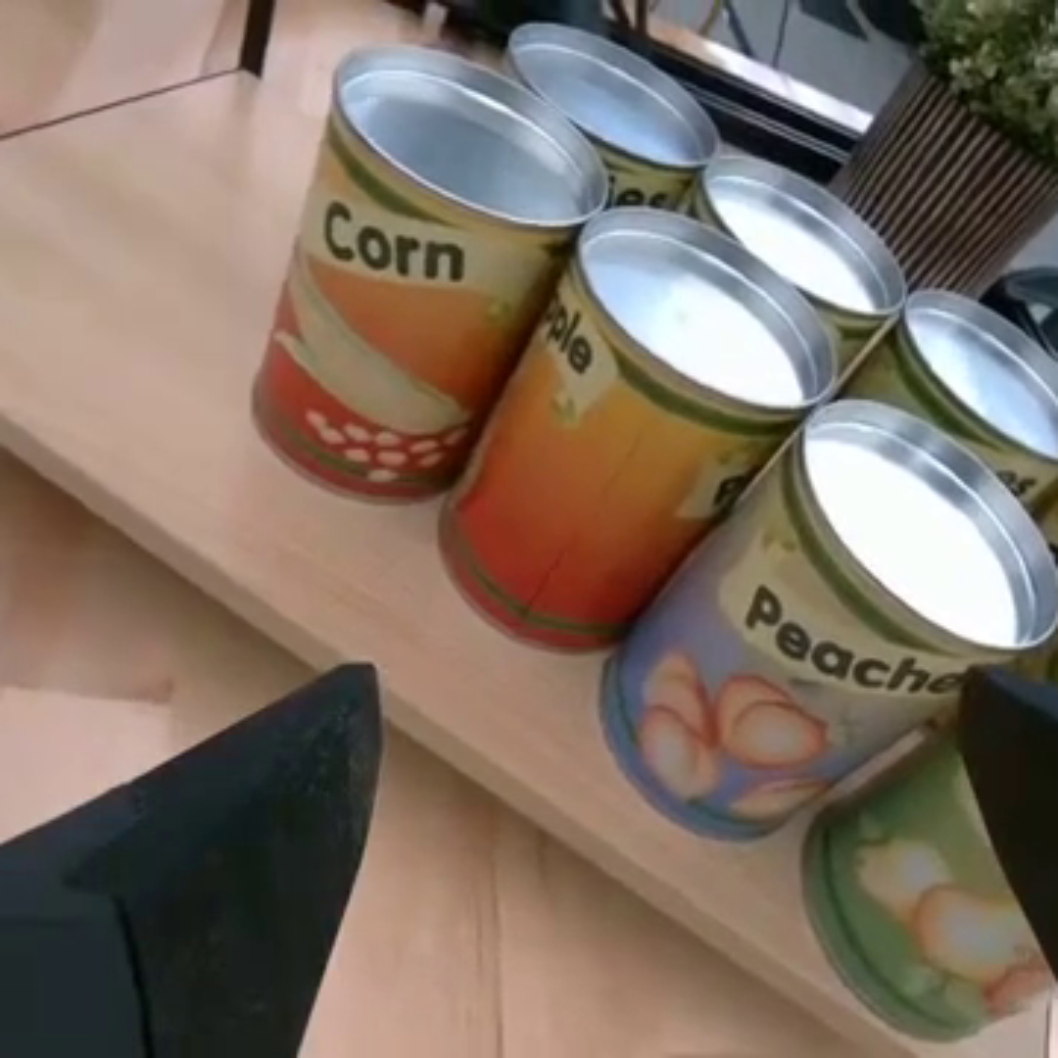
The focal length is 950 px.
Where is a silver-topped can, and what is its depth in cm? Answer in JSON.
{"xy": [756, 201], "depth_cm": 27.0}
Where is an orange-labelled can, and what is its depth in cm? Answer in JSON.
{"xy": [677, 368], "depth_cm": 19.8}
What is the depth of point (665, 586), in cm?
25.3
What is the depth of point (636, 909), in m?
0.28
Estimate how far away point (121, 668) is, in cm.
25.3
